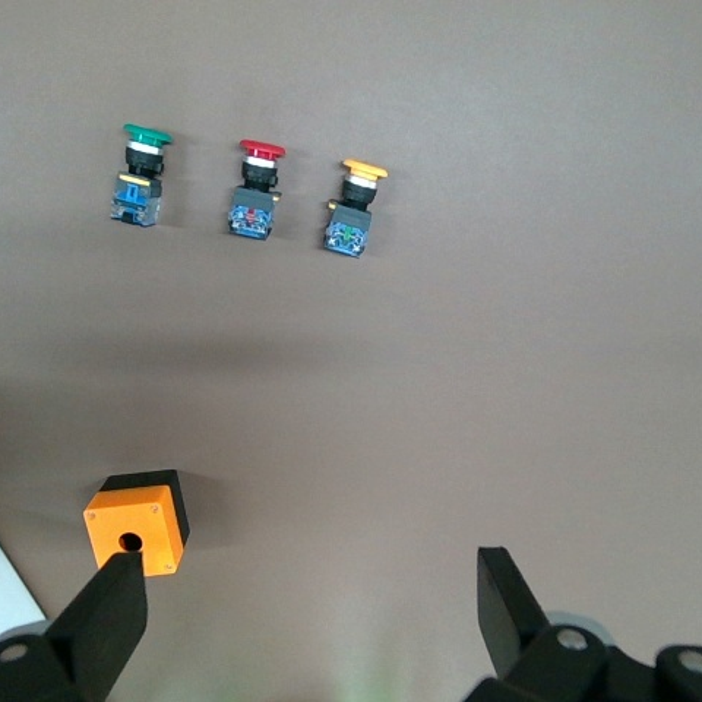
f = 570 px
Query: Distance the end effector must still advance to come level with the green cap at pixel (142, 135)?
Result: 31.3 centimetres
Query: how far from the red-capped button at pixel (259, 149) are the gripper tips right now
Result: 37.6 centimetres
Query: Would you need to slide right to line up with the green cap at pixel (142, 135)?
Result: no
Query: Per the end effector's camera, does it need to go up or down to point at the green cap at pixel (142, 135)?
Result: up
